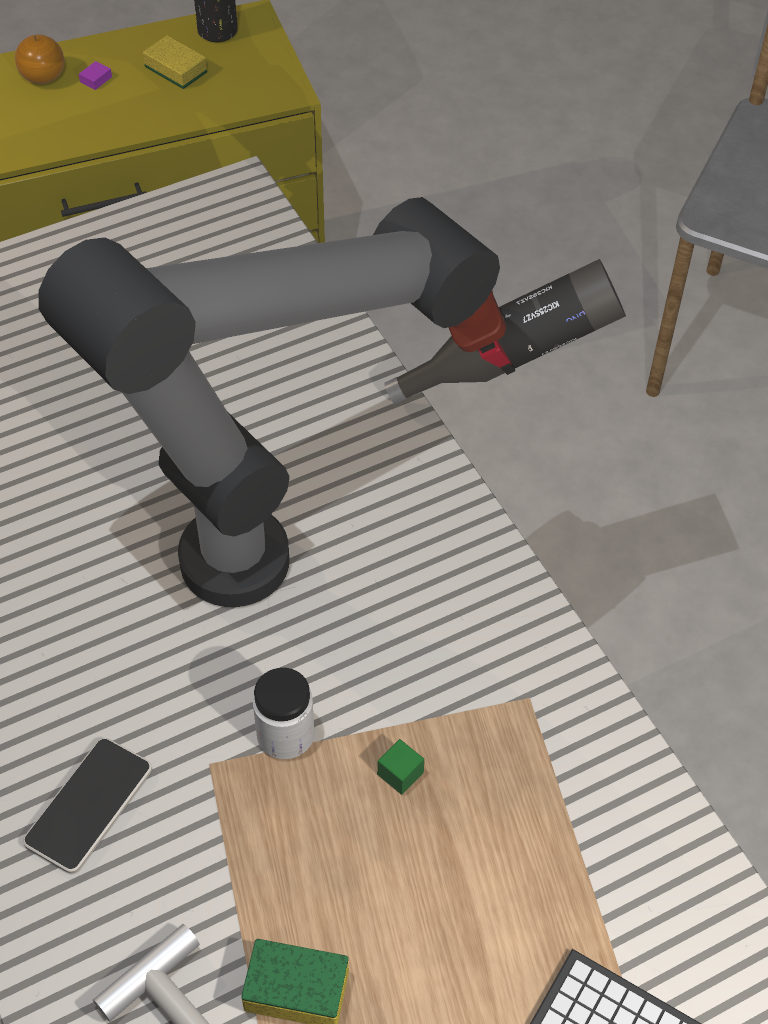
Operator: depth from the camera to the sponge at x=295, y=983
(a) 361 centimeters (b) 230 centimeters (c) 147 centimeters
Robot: c
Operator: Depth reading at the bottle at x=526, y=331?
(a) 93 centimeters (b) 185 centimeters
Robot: b
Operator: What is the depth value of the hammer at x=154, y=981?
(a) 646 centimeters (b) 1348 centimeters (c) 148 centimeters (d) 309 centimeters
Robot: c
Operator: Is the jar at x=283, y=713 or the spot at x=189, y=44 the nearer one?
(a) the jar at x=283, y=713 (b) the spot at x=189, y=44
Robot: a
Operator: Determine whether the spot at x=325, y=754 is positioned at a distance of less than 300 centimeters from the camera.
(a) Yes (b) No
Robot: a
